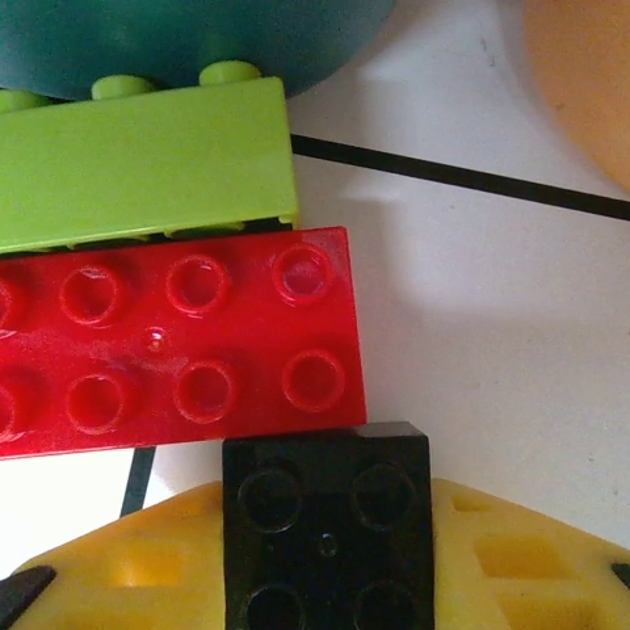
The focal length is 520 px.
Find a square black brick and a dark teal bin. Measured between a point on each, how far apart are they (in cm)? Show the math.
Square black brick: pixel (328, 508), depth ≈ 7.6 cm
Dark teal bin: pixel (47, 46), depth ≈ 7.1 cm
Difference across the image ≈ 7.6 cm
Depth difference = 7.6 - 7.1 = 0.5 cm
Total distance = √(difference across the image² + depth difference²) = √(7.6² + 0.5²) = 7.6 cm
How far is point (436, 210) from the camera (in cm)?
10.1
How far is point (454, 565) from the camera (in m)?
0.063
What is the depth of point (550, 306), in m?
0.100
